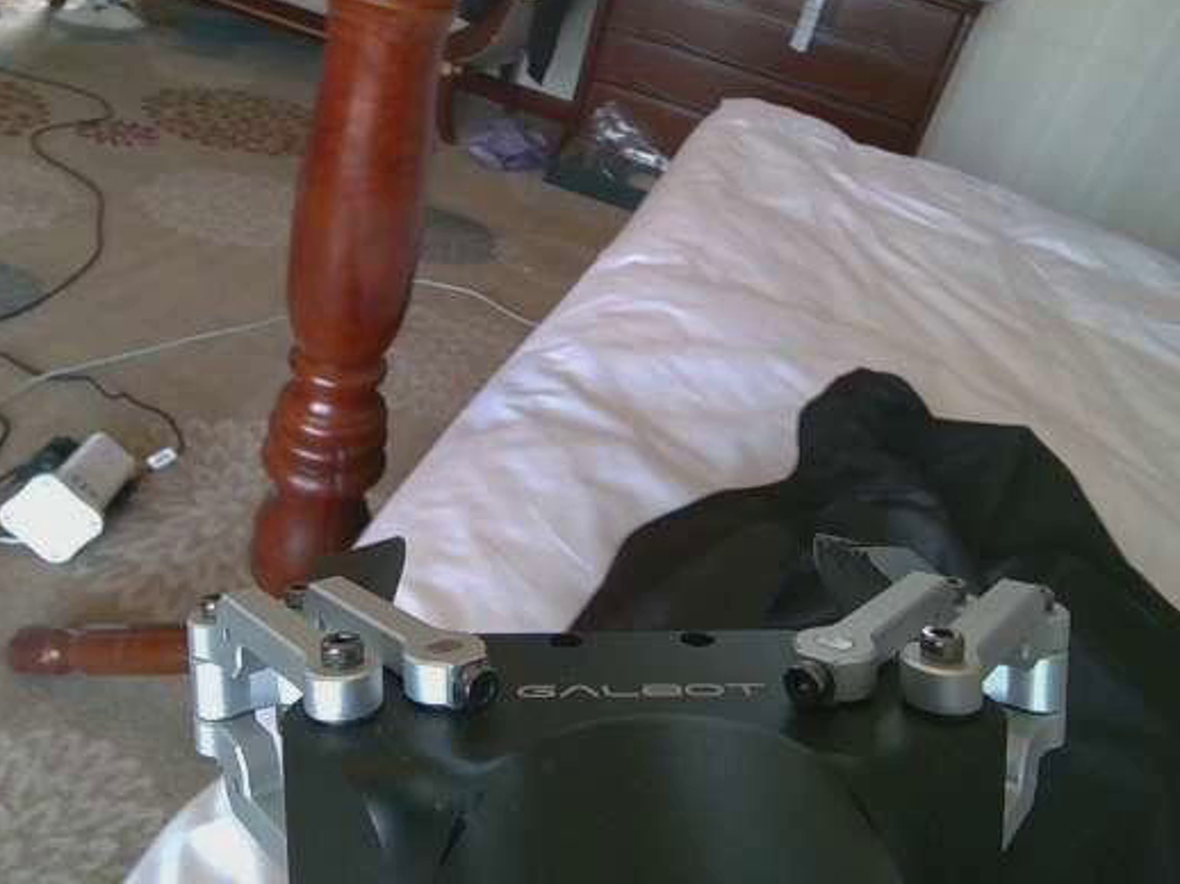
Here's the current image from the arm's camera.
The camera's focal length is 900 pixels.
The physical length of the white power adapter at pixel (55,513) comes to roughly 6.7 inches.
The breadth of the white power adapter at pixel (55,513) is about 3.5 inches.
